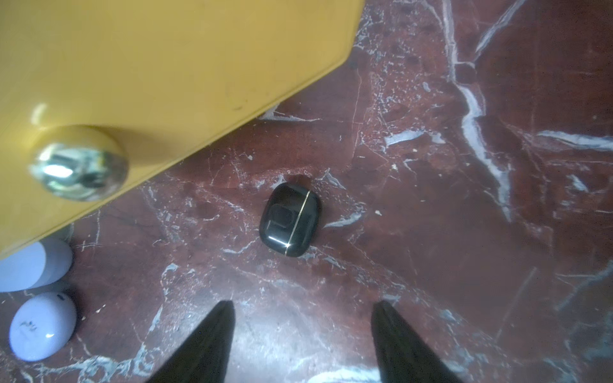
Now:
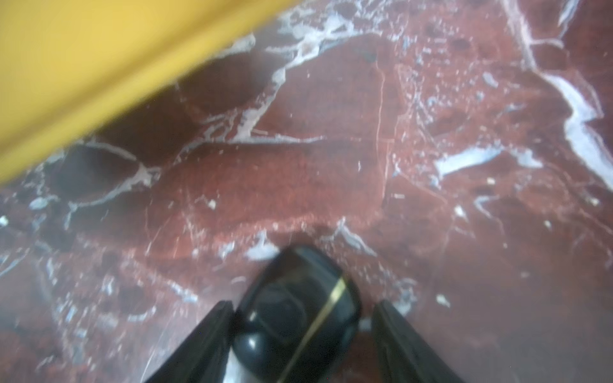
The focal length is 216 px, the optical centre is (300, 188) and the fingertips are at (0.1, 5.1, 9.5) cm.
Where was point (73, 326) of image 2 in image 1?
[171, 223]
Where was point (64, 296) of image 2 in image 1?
[163, 207]
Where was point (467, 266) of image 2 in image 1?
[393, 196]
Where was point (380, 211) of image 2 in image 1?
[350, 165]
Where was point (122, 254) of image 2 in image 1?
[195, 185]
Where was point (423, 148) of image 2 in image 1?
[379, 129]
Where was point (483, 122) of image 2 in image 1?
[417, 114]
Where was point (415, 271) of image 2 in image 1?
[366, 198]
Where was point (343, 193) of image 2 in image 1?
[329, 154]
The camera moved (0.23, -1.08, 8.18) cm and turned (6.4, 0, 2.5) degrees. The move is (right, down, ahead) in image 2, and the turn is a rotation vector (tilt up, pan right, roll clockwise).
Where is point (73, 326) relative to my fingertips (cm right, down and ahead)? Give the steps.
In image 1: (171, 223)
Lens distortion: small
Corrected for the turn = (171, 223) rotated by (-6.4, 0, -2.5) degrees = (170, 254)
Parallax in x = 170 - 73 = 97 px
Pixels from centre = 170 - 300 = -130 px
Depth = (focal length * move right - pixels from centre * move ahead) / parallax = (216 * 0.23 - (-130) * 8.18) / 97 = (49.68 - (-1063.4)) / 97 = 1113.08 / 97 = 11.5 cm
Right of the camera ≈ -12.2 cm
Down from the camera ≈ 6.9 cm
From the fingertips = (right, down, depth) - fingertips = (-12.2, 6.9, 11.5) - (0.1, 5.1, 9.5) = (-12.3, 1.8, 2.0) cm
Between the fingers? no
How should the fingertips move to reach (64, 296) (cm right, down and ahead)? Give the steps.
In image 1: (163, 207)
Lens distortion: small
Corrected for the turn = (163, 207) rotated by (-6.4, 0, -2.5) degrees = (162, 238)
Parallax in x = 162 - 64 = 98 px
Pixels from centre = 162 - 300 = -138 px
Depth = (focal length * move right - pixels from centre * move ahead) / parallax = (216 * 0.23 - (-138) * 8.18) / 98 = (49.68 - (-1128.84)) / 98 = 1178.52 / 98 = 12.0 cm
Right of the camera ≈ -13.2 cm
Down from the camera ≈ 5.6 cm
From the fingertips = (right, down, depth) - fingertips = (-13.2, 5.6, 12.0) - (0.1, 5.1, 9.5) = (-13.3, 0.5, 2.5) cm
Between the fingers? no
